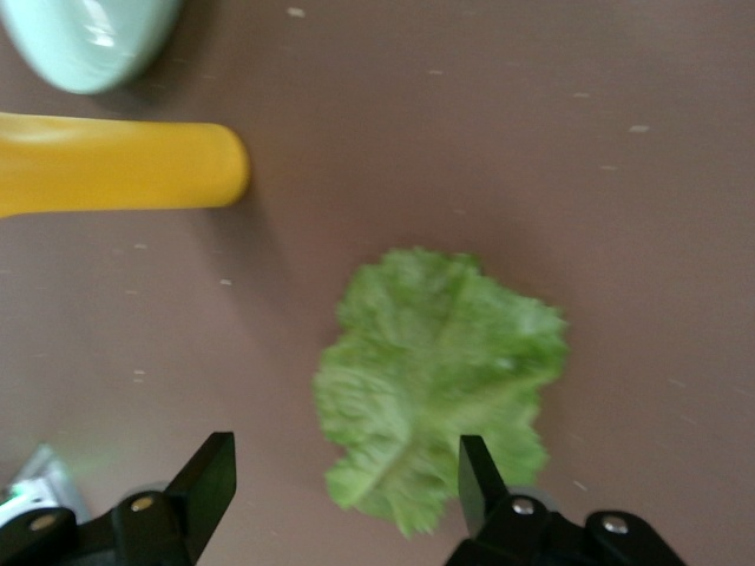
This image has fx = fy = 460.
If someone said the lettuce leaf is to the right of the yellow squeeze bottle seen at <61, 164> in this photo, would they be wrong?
no
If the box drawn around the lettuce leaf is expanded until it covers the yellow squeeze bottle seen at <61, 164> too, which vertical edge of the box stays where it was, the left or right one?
right
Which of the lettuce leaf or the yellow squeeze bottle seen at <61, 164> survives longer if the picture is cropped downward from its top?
the lettuce leaf
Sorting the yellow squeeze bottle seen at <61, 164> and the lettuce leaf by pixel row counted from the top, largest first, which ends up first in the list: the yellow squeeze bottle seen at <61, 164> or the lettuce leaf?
the lettuce leaf
